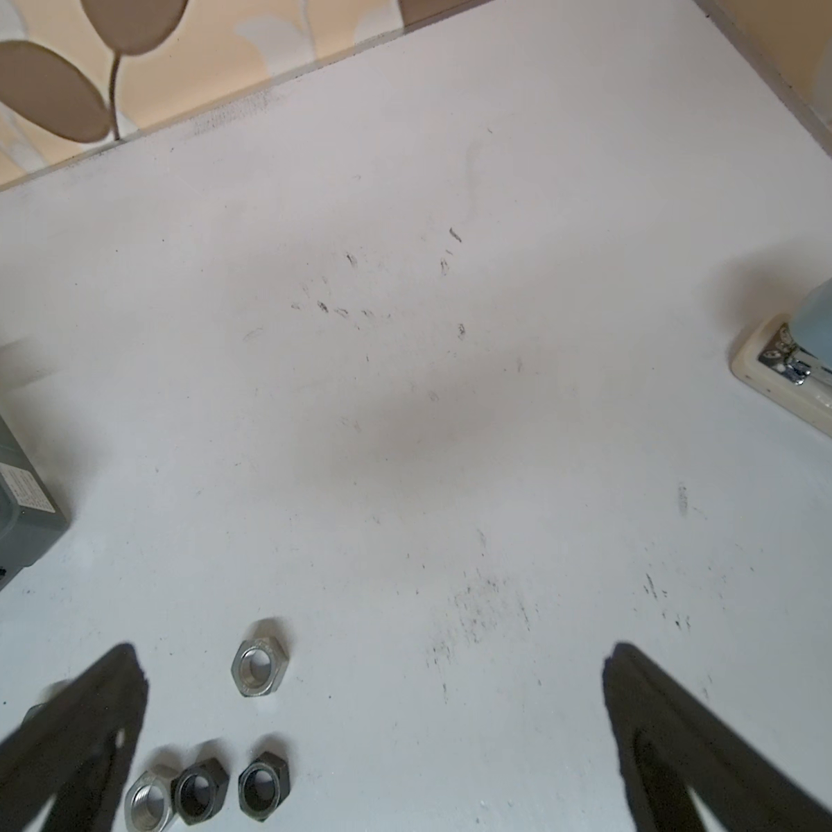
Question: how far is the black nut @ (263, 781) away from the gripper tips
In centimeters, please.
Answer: 17.8 cm.

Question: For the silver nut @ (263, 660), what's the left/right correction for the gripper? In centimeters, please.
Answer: 5.6 cm left.

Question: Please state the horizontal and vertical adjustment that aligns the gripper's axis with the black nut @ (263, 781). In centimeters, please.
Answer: 5.2 cm left and 15.9 cm down.

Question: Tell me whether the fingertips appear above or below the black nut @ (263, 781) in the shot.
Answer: Above.

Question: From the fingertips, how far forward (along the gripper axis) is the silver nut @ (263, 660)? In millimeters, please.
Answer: 98 mm.

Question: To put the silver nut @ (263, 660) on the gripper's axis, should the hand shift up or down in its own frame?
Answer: Down.

